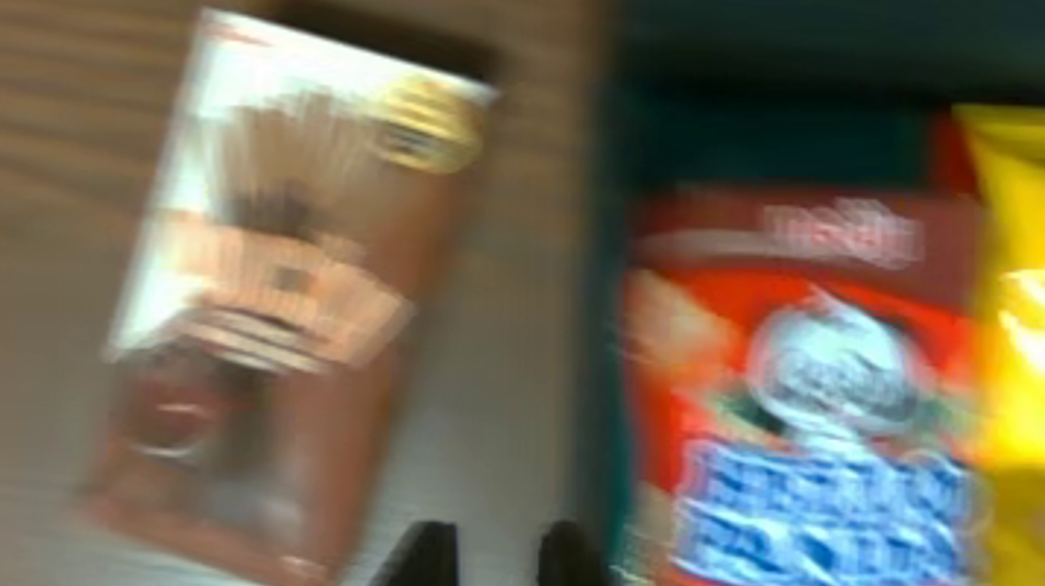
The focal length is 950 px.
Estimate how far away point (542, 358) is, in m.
0.279
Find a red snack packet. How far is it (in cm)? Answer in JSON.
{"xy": [797, 288], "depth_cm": 18.7}
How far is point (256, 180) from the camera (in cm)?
25.5
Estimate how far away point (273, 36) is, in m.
0.257
